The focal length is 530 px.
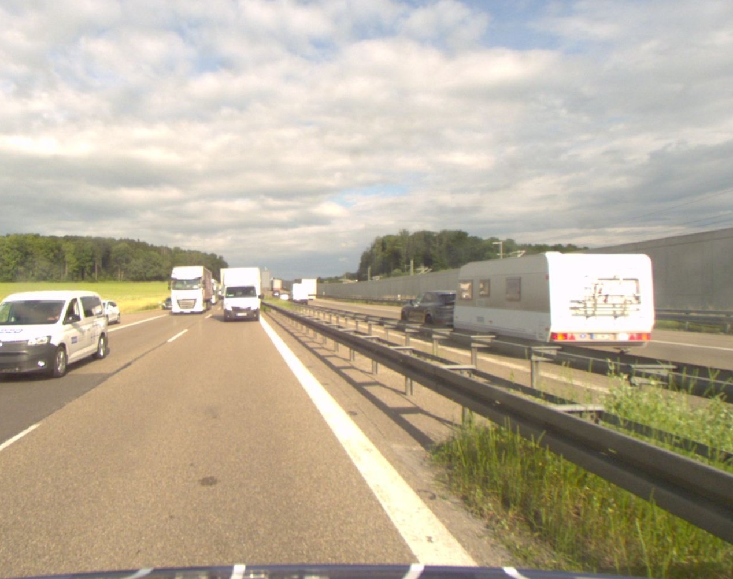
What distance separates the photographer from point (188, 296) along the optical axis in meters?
40.0

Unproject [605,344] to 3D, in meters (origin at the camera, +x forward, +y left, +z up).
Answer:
(10.67, -3.97, -0.99)

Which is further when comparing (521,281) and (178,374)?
(521,281)

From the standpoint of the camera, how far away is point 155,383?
9.37 meters

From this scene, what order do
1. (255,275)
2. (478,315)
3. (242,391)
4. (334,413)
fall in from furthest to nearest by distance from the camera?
(255,275) > (478,315) > (242,391) > (334,413)

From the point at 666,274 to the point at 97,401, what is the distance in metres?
9.19

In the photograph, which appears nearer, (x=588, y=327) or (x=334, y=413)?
(x=334, y=413)

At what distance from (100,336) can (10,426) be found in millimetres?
6116

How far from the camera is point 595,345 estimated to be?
431 inches

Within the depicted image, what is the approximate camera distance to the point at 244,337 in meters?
19.2

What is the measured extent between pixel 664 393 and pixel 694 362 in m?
4.08

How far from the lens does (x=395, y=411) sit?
7414 millimetres

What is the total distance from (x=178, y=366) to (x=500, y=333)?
26.3 ft

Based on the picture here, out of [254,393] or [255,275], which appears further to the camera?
[255,275]

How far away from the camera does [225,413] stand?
7.11m

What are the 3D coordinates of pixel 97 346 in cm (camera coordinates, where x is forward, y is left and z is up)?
(1154, 656, -138)

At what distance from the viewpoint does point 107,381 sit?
9401mm

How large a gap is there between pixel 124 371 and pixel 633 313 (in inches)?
387

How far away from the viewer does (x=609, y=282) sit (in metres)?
10.6

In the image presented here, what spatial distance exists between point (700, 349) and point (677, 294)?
93cm

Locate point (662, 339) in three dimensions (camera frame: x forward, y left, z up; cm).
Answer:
(955, -434, -79)

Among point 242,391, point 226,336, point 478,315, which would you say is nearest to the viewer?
point 242,391

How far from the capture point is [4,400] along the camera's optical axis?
7609 mm
